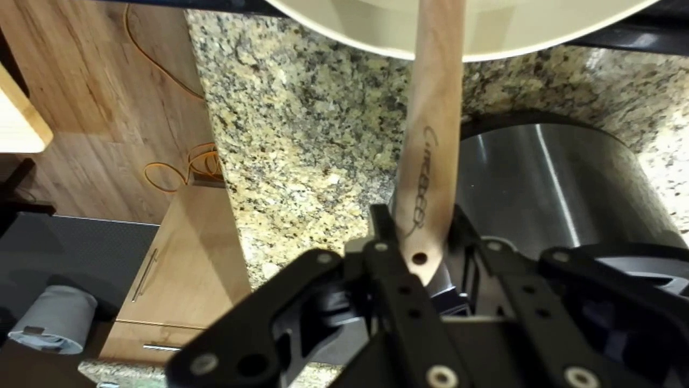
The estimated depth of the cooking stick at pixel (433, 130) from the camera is 5.7 inches.
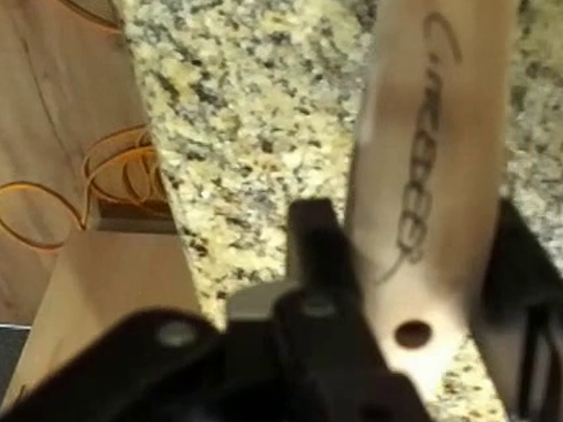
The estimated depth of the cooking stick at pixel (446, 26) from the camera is 5.5 inches.
